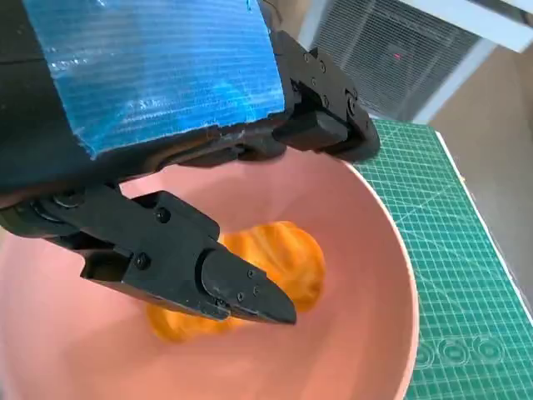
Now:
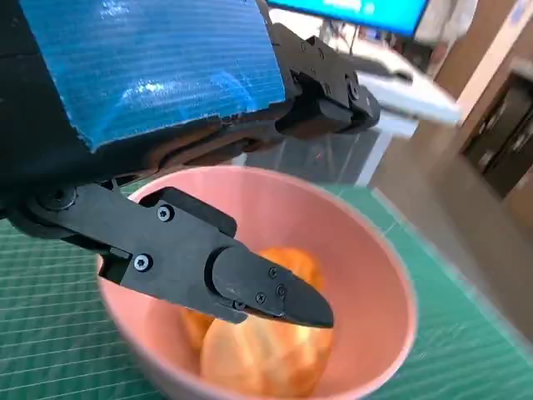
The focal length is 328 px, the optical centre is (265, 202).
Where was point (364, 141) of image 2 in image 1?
[458, 45]
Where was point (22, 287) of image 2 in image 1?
out of view
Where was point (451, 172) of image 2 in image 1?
out of view
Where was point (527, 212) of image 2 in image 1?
out of view
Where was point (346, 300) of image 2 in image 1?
[340, 302]
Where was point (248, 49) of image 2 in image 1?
moved
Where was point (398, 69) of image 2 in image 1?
out of view
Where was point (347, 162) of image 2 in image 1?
[427, 73]
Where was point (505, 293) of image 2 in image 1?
out of view
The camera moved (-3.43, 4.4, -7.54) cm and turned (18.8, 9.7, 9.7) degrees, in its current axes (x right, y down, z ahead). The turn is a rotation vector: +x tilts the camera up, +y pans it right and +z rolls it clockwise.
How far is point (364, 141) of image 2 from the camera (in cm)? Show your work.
Same point in image 1: (458, 45)
Lens distortion: small
Without the rotation = (458, 45) rotated by (-18.8, -9.7, -9.7) degrees = (359, 149)
Parallax in y = 149 - 141 = 8 px, too small to triangulate
Depth ≈ 119.0 cm
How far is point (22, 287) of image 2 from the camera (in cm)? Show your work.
Same point in image 1: out of view, so can't triangulate
Depth ≈ 24.9 cm
